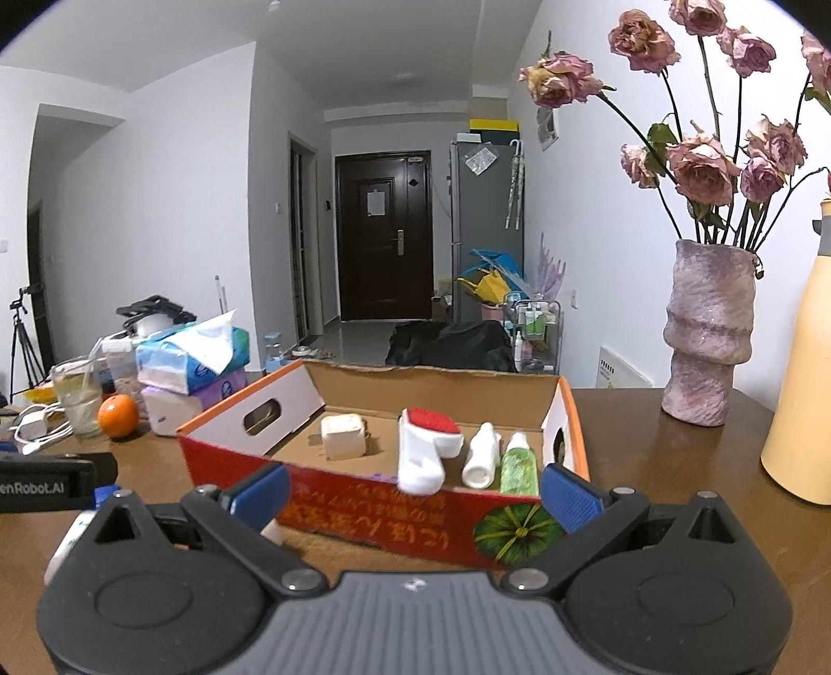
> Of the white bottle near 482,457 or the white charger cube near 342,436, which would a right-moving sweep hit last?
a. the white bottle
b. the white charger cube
a. the white bottle
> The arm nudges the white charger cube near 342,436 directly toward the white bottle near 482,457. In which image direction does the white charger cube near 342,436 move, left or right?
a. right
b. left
a. right
